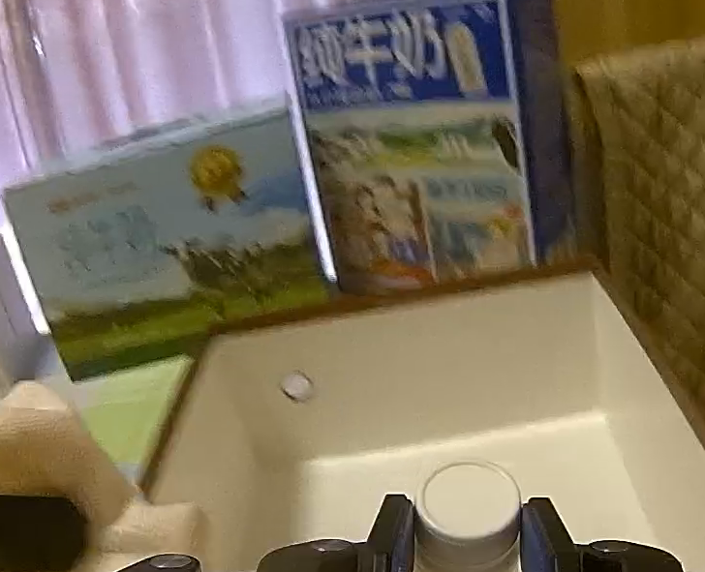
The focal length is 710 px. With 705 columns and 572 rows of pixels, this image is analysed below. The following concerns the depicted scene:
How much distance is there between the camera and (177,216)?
623mm

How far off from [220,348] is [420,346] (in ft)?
0.410

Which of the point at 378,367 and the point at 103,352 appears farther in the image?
the point at 103,352

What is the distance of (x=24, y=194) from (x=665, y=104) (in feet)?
1.955

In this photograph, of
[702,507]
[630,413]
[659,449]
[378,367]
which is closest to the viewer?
[702,507]

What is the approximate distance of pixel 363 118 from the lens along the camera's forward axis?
2.053 feet

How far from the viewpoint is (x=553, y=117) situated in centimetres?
59.1

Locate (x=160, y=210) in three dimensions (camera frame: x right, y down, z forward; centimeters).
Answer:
(-16.9, -6.7, 62.0)

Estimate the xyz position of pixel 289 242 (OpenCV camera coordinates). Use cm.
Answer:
(-5.7, -3.9, 64.5)

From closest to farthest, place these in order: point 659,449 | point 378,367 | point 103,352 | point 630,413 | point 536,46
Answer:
point 659,449
point 630,413
point 378,367
point 536,46
point 103,352

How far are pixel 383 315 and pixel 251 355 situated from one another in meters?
0.088

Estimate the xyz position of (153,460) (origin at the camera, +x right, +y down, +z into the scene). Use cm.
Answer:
(-9.6, 8.0, 32.9)

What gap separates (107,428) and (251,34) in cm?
110.1

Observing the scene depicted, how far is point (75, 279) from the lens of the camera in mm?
635

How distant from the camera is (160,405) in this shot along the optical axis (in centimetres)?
60.5

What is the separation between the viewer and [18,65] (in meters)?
1.466

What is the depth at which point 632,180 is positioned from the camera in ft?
2.138

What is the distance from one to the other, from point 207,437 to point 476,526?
306 mm

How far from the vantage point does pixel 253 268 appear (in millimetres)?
650

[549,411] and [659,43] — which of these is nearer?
[549,411]

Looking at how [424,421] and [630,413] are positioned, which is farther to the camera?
[424,421]

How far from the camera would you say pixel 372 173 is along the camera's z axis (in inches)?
25.44

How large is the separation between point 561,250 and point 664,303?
15.1cm
